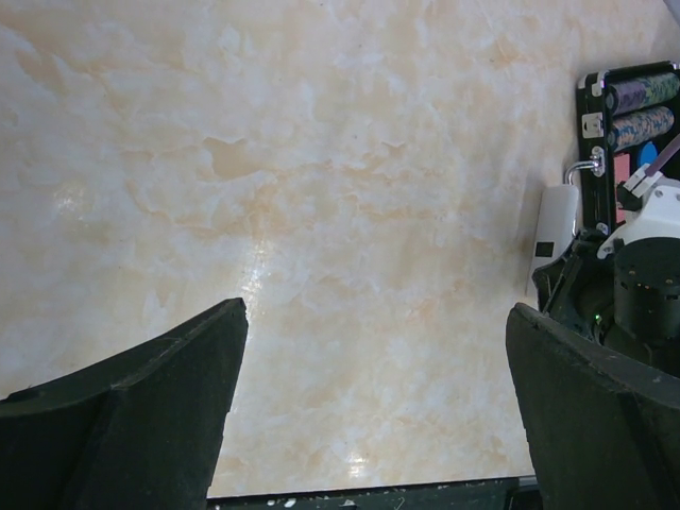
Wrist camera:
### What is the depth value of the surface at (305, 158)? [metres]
0.36m

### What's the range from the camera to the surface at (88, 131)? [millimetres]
278mm

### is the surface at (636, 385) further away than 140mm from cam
No

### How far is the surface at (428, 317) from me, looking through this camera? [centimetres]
45cm

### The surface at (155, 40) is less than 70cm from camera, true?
Yes

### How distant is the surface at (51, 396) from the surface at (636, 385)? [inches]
4in

